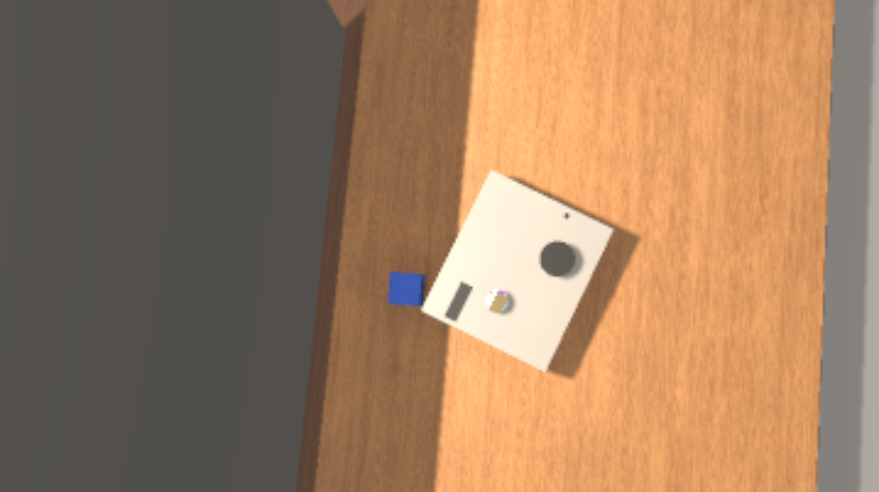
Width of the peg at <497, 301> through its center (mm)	30
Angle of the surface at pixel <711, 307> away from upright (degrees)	90
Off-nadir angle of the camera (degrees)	7
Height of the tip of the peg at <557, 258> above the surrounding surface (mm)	12
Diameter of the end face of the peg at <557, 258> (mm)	46
